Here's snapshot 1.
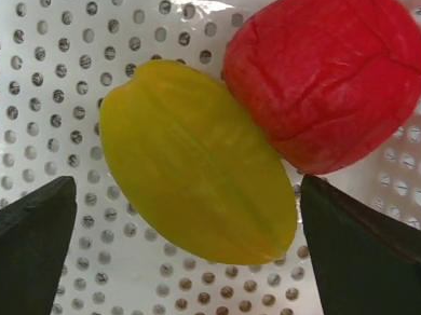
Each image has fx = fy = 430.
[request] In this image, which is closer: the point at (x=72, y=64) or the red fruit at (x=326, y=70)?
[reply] The red fruit at (x=326, y=70) sits closer.
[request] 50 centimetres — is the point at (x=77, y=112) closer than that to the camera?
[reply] yes
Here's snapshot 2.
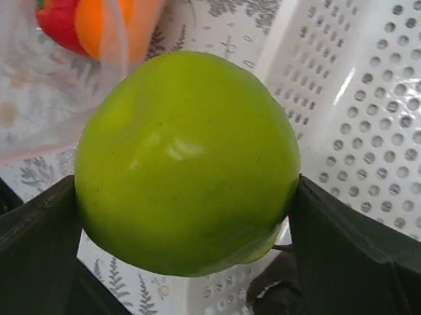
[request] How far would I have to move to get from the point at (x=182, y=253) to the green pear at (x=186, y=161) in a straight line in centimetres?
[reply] Around 2.7 centimetres.
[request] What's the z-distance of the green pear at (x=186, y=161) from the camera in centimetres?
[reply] Around 10.8 centimetres.
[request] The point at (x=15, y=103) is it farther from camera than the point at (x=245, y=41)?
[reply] yes
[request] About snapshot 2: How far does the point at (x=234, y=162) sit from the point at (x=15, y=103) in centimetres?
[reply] Approximately 40.0 centimetres.
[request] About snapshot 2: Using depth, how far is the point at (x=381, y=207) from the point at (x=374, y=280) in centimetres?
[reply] I get 21.1 centimetres.
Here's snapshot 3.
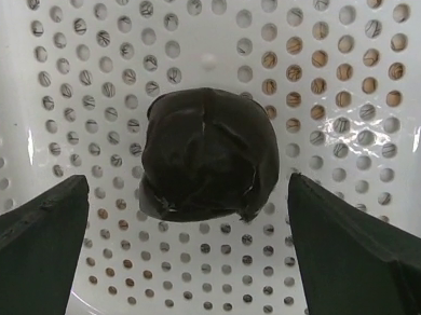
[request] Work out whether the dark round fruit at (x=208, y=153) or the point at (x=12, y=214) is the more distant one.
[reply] Farther: the dark round fruit at (x=208, y=153)
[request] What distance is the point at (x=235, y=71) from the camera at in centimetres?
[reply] The depth is 18.8 centimetres.
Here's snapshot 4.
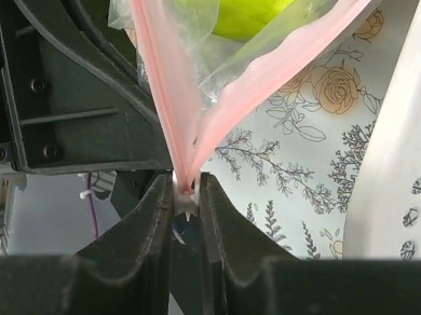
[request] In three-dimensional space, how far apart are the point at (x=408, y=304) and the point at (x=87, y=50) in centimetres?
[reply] Around 15.3 centimetres.
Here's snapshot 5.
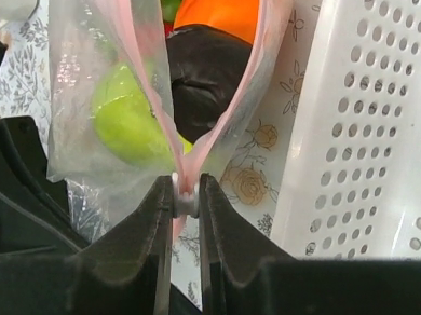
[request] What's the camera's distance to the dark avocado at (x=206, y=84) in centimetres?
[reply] It's roughly 19.4 centimetres from the lens.
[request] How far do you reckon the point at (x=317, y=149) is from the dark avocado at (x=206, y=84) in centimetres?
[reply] Around 5.7 centimetres, point to point.
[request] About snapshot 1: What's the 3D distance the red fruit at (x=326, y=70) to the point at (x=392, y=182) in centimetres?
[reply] Around 7.8 centimetres, point to point.
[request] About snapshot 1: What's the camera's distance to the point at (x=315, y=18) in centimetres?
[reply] Looks like 12.8 centimetres.
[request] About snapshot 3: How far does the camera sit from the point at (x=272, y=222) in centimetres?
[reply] About 21.2 centimetres.
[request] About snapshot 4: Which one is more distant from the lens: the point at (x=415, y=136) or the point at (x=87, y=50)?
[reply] The point at (x=87, y=50), by depth.
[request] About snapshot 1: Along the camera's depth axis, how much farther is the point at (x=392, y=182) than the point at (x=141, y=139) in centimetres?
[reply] Just about 3.2 centimetres.
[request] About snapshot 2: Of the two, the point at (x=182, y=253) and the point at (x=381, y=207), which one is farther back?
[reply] The farther one is the point at (x=381, y=207).
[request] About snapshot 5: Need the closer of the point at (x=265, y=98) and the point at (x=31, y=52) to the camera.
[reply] The point at (x=265, y=98), it seems.
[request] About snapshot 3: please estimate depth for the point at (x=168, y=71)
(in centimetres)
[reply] Around 19.2 centimetres.
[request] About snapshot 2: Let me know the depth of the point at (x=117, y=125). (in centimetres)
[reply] Estimated at 11.6 centimetres.
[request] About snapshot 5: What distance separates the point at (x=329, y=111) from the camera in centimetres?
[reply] 18.8 centimetres, roughly.
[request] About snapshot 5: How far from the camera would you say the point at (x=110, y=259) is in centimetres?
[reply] Roughly 7.7 centimetres.
